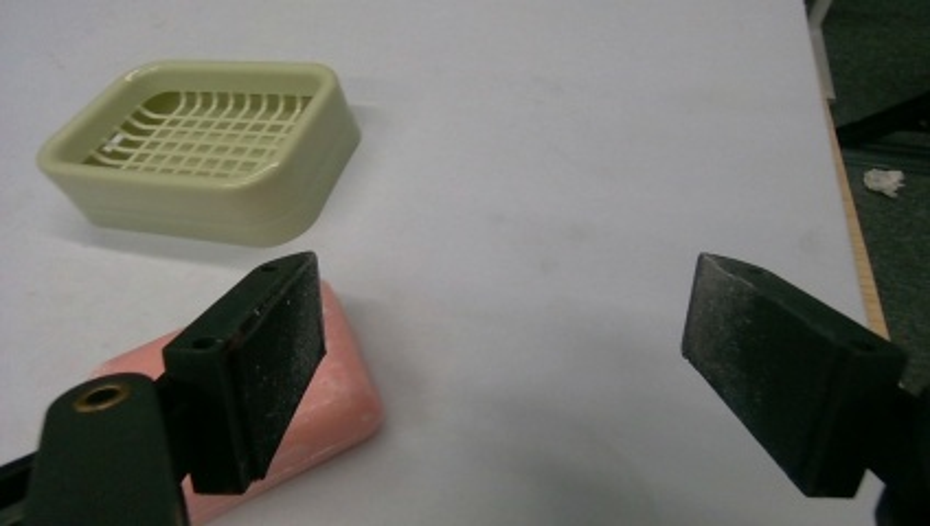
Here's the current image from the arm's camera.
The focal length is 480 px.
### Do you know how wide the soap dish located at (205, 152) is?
Around 13 centimetres across.

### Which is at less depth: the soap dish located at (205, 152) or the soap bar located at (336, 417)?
The soap bar, I think.

